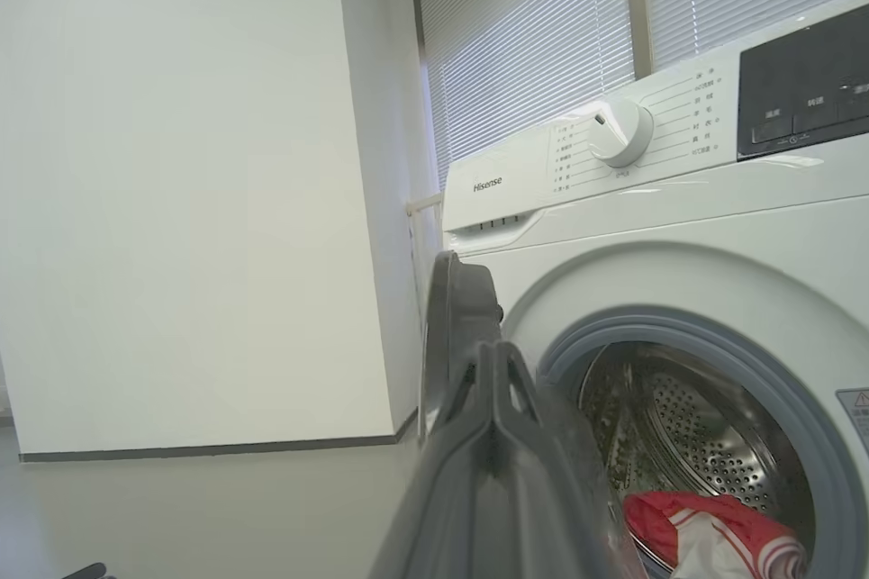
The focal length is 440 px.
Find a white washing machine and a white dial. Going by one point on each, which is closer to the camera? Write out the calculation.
White washing machine: pixel (760, 237), depth: about 29.5 cm
White dial: pixel (624, 122), depth: about 36.8 cm
Depths: 29.5 < 36.8
Closer to the camera: white washing machine
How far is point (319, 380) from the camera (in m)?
1.50
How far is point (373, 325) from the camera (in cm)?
143.5
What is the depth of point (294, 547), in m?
1.05
